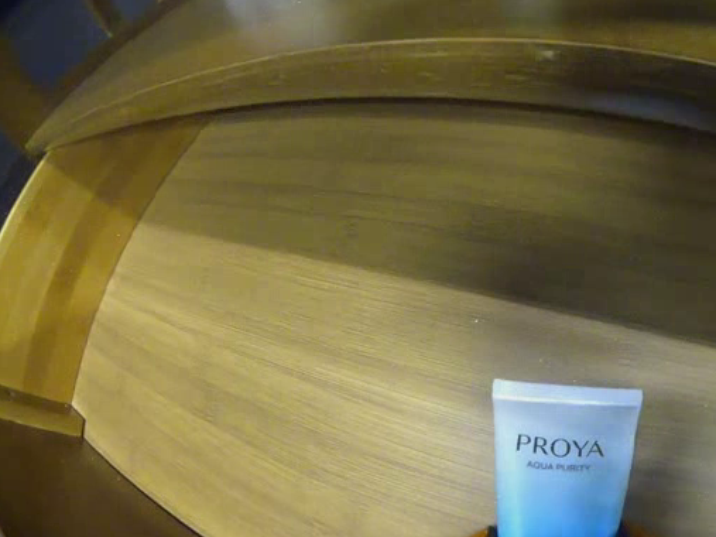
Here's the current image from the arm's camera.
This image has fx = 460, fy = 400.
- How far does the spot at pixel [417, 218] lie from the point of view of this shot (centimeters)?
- 19.5 cm or so.
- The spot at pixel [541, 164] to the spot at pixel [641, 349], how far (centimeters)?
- I'd say 9.9 cm.
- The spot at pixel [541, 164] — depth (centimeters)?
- 18.2 cm.
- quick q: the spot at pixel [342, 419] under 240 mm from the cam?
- yes
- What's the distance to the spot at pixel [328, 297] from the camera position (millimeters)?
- Approximately 197 mm.
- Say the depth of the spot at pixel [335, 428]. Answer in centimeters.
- 17.1 cm.
